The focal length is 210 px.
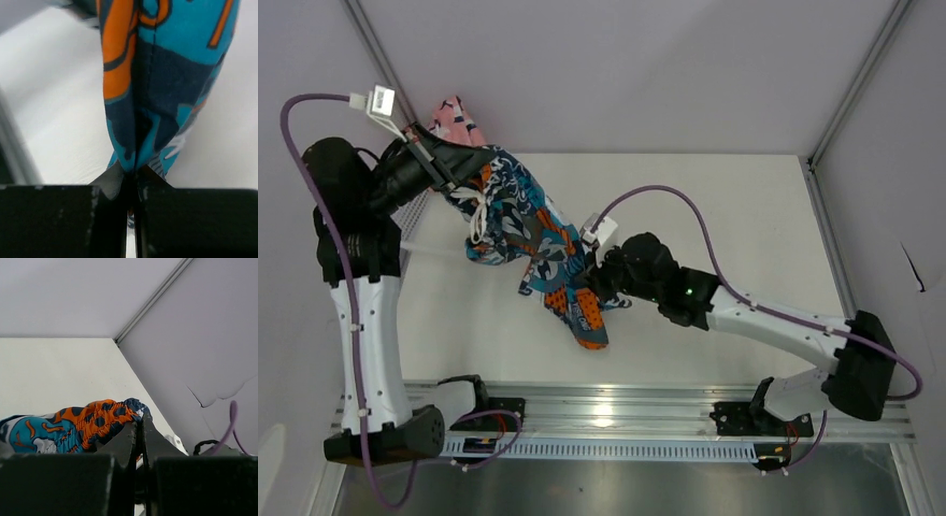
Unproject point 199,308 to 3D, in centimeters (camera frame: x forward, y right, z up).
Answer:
(87.6, 29.5, 33.4)

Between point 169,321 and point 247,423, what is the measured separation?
1.843ft

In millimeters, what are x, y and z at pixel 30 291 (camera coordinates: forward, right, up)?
(601, -275, 266)

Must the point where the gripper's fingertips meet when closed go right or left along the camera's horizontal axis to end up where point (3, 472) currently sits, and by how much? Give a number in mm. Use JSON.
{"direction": "left", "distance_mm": 26}

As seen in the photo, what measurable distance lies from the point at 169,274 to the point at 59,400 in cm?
68.5

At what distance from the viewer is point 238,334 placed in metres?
0.806

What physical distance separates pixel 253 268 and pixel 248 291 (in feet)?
0.254

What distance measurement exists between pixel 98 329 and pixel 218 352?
0.537 meters

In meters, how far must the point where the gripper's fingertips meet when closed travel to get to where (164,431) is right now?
0.840

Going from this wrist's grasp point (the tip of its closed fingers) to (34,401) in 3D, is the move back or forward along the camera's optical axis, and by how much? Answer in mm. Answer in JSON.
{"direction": "forward", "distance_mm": 494}

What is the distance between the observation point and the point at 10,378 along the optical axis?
635mm

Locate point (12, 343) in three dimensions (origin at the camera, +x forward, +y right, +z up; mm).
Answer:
(705, -378, 143)

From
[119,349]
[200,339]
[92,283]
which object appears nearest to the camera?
[92,283]

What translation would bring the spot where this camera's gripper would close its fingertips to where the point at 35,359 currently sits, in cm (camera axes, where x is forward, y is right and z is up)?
(57.7, -32.1, 11.0)

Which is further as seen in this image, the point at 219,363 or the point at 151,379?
the point at 151,379

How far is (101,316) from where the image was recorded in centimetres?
89.6

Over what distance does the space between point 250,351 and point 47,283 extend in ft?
2.419

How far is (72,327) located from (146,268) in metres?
0.359

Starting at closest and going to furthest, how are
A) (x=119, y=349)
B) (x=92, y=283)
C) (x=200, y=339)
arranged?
1. (x=92, y=283)
2. (x=200, y=339)
3. (x=119, y=349)

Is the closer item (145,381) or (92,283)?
(92,283)

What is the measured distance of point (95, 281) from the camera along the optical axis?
0.700m

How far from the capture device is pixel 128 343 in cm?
112.8

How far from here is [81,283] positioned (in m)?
0.677

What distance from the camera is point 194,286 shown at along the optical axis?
0.871 meters

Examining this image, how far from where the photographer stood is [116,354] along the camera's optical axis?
1051 mm

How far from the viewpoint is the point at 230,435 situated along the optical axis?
0.890 m

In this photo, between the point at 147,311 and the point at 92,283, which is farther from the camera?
the point at 147,311
